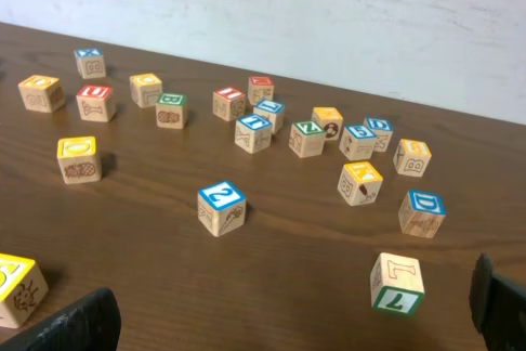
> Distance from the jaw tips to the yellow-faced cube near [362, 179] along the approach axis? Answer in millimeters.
237 millimeters.
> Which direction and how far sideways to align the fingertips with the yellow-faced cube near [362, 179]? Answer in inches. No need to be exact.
3 inches to the right to line up with the yellow-faced cube near [362, 179].
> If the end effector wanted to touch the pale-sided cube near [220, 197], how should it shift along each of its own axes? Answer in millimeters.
In the end effector's own frame, reaching the pale-sided cube near [220, 197] takes a move of 58 millimeters to the left, 57 millimeters down and 183 millimeters forward.
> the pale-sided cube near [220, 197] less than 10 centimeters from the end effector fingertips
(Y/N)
N
